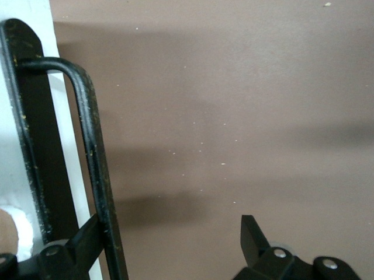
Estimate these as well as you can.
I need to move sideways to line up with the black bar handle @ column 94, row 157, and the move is 1.7 inches left.
